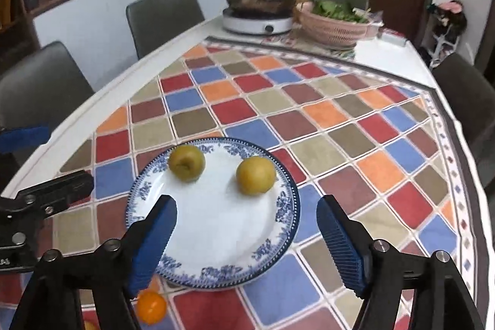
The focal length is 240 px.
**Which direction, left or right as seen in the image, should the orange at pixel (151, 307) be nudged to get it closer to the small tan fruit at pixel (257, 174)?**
Right.

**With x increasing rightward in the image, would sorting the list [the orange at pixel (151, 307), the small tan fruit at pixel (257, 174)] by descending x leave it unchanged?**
No.

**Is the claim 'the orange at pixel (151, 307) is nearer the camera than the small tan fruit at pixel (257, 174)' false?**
No.

